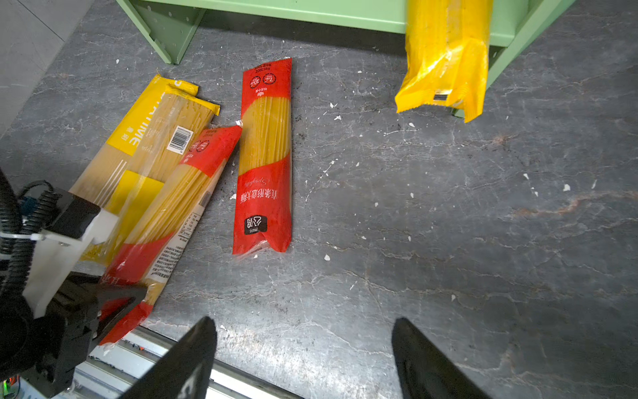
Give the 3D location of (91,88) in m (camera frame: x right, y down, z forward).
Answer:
(-0.409, -0.196, 0.424)

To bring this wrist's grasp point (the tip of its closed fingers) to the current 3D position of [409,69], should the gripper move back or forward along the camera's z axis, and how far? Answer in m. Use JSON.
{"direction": "forward", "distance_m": 0.097}

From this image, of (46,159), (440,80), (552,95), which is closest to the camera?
(440,80)

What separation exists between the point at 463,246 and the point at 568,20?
39.9 cm

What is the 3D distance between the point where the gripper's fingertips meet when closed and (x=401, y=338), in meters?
0.038

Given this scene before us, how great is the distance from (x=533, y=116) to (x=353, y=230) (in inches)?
12.00

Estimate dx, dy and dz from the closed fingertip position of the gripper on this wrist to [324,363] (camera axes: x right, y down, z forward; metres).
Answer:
(0.020, 0.132, 0.172)

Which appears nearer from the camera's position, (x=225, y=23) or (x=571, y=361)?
(x=571, y=361)

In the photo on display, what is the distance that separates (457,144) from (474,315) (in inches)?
8.26

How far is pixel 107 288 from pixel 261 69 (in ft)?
1.090

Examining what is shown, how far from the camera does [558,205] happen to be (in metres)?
0.288

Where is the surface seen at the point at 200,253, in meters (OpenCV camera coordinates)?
(-0.151, 0.071, 0.317)

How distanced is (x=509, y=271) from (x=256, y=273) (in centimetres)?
31.8

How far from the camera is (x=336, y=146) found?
33.9 cm

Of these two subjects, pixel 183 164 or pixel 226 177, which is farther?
pixel 226 177

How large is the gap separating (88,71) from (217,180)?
38.6 cm

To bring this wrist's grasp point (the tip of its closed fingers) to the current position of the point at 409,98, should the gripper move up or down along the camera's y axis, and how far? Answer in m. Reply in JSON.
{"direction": "up", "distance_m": 0.129}

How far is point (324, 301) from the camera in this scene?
28.4 cm

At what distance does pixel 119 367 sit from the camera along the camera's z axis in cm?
28.7

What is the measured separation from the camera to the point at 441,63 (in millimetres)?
171

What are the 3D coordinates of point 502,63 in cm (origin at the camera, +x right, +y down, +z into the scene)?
(20.8, -13.5, 23.7)

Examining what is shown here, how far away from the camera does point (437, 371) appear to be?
6.7cm

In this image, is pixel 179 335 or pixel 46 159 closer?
pixel 179 335

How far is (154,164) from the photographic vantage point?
0.327m

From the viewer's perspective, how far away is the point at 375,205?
310 millimetres

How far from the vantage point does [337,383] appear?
0.853 ft

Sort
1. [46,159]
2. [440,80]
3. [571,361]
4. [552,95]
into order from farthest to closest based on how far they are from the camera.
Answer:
[46,159]
[552,95]
[571,361]
[440,80]
